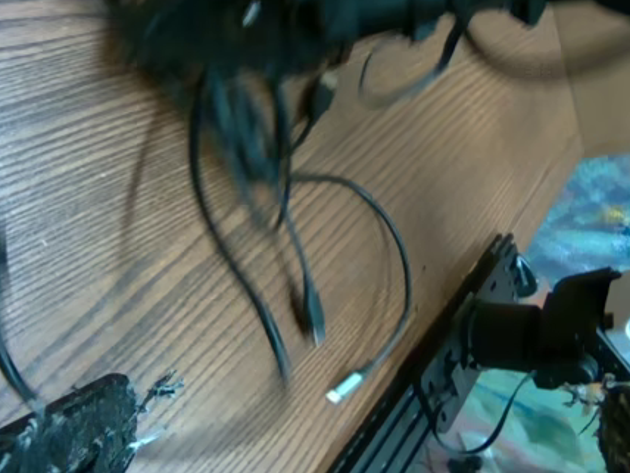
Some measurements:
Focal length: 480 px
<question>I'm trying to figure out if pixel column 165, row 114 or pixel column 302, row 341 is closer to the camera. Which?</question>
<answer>Pixel column 165, row 114 is closest.</answer>
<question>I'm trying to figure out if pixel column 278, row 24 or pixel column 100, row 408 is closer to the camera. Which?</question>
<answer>Pixel column 100, row 408 is closest.</answer>
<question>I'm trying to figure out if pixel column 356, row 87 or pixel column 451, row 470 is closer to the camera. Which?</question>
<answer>Pixel column 356, row 87 is closest.</answer>
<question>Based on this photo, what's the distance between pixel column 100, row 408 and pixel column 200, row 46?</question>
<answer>roughly 0.186 metres</answer>
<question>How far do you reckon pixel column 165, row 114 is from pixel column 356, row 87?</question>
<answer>Estimated: 0.174 metres.</answer>
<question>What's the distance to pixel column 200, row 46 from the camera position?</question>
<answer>Pixel column 200, row 46 sits about 0.230 metres away.</answer>
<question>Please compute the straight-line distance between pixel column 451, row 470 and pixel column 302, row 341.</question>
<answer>Looks like 1.475 metres.</answer>
